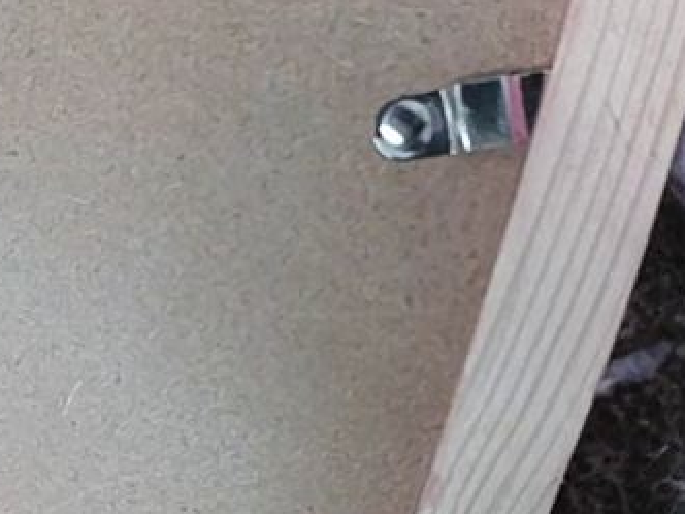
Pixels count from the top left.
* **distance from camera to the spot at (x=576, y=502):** 93 millimeters.
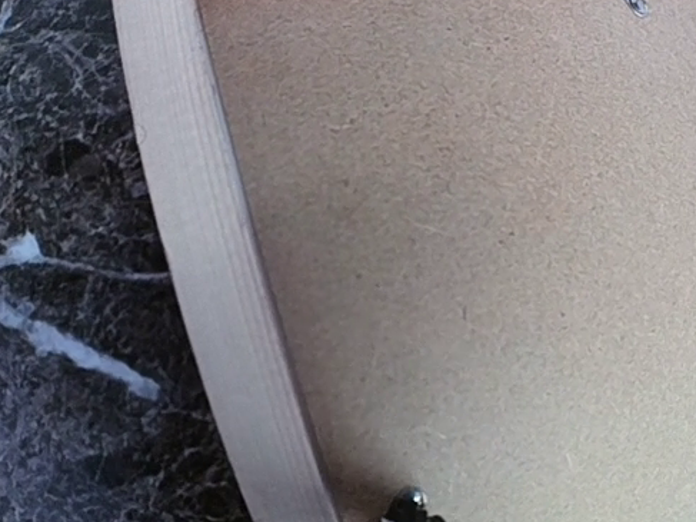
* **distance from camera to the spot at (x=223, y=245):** 91 millimeters.
